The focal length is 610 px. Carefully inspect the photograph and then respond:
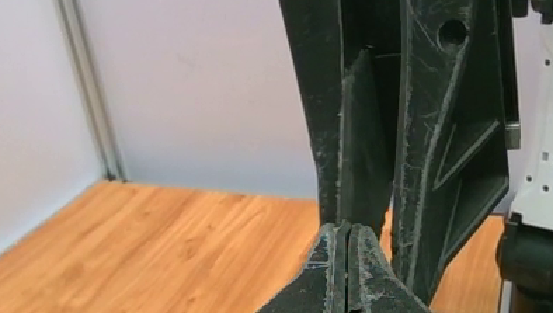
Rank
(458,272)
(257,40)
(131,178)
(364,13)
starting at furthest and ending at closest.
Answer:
(131,178)
(257,40)
(458,272)
(364,13)

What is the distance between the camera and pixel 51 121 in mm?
1042

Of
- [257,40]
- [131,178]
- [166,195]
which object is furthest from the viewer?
[131,178]

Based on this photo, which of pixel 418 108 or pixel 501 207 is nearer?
pixel 418 108

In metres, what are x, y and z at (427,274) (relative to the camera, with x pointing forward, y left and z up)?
(0.164, -0.042, -0.033)

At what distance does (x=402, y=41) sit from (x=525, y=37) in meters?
0.67

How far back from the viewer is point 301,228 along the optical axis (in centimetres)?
88.6

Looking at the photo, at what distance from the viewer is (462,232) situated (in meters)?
0.19

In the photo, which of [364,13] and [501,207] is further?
[501,207]

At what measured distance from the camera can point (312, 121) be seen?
179 mm

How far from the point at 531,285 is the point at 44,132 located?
0.79 metres

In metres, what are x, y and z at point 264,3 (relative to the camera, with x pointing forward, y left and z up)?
(0.916, 0.015, 0.227)

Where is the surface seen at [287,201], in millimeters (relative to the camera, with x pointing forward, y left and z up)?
(965, -19, -71)

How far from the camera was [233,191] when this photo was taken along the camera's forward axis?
1.09 meters

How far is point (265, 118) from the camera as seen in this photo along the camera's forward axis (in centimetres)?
100.2

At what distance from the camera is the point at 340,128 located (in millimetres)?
173

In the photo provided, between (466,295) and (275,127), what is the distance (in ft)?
1.42

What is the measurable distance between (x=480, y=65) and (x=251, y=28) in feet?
2.57

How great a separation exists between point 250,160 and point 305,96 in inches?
34.32

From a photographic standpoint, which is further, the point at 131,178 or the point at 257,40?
the point at 131,178

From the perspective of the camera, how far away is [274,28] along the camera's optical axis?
92.7 cm

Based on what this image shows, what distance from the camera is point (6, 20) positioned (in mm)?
952

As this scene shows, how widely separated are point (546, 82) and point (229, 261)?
0.48 metres
